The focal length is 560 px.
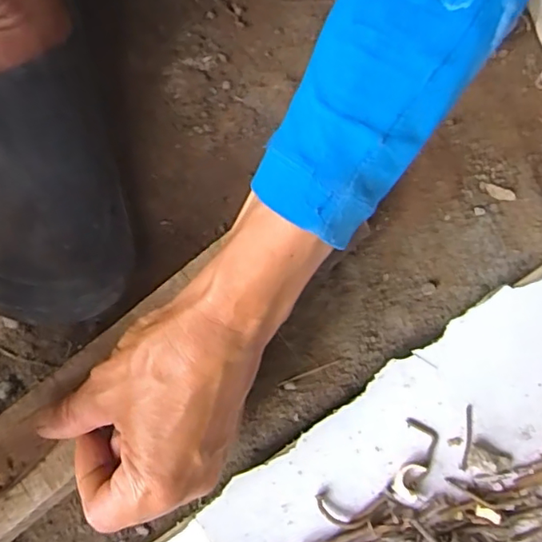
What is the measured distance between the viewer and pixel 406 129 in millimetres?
231

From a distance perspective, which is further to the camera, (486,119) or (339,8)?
(486,119)

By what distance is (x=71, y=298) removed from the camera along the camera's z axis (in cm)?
32.2

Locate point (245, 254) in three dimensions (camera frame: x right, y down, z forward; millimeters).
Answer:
(-11, -7, 247)

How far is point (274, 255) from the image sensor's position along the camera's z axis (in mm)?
246

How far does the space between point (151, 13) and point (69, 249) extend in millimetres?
216

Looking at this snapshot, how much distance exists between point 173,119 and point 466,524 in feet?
1.055

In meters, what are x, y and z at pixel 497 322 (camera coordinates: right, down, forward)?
(0.141, 0.032, 0.348)

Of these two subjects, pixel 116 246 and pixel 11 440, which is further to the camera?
pixel 116 246

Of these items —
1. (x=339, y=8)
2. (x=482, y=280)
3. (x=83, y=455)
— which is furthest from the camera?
(x=482, y=280)

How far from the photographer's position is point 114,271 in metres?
0.337

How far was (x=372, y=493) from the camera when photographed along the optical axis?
1.075 ft

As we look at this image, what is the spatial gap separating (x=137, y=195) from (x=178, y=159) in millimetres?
39

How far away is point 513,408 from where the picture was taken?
340mm

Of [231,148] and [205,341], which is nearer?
[205,341]

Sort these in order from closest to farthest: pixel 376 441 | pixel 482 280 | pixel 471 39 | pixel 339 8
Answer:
pixel 471 39, pixel 339 8, pixel 376 441, pixel 482 280

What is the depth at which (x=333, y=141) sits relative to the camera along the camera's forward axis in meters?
0.230

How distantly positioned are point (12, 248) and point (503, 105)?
0.346 metres

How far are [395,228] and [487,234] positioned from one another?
62 millimetres

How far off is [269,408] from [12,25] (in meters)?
0.271

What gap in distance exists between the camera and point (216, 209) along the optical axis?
383mm

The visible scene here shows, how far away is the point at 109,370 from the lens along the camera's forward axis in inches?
10.56

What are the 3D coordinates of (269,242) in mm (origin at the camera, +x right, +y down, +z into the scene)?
(-1, -12, 245)
